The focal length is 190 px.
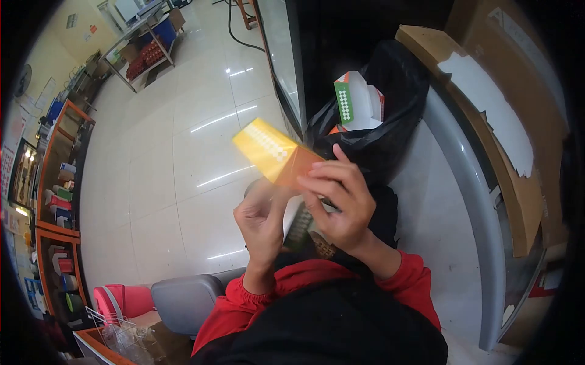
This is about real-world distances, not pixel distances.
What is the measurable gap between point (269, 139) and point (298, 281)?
0.36 metres

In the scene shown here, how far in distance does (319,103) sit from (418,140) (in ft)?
1.03

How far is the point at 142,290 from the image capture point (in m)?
0.76

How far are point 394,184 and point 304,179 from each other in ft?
1.66

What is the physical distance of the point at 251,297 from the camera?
0.28 m

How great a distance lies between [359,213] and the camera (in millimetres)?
177

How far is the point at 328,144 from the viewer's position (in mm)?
412

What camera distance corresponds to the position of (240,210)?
0.684 feet

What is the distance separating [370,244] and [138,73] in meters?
2.64

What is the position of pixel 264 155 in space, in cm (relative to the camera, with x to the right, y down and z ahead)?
(-2.6, -2.7, 20.2)

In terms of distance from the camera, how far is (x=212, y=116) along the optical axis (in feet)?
4.63

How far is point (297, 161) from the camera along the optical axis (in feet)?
0.66

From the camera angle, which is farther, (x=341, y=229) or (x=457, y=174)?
(x=457, y=174)

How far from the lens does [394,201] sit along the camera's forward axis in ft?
1.87

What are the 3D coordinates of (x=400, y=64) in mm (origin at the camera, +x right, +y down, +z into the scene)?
(266, -277, 324)

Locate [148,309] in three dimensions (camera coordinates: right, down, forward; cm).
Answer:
(-90.3, 82.9, 73.7)

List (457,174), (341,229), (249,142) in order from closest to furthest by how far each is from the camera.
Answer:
(341,229)
(249,142)
(457,174)

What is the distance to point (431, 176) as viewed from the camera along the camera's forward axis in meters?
0.37

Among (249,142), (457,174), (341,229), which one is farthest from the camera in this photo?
(457,174)

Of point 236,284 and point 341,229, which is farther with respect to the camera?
point 236,284

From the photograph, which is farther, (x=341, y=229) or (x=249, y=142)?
(x=249, y=142)

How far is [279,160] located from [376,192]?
512 millimetres

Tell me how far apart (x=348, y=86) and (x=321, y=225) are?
338mm
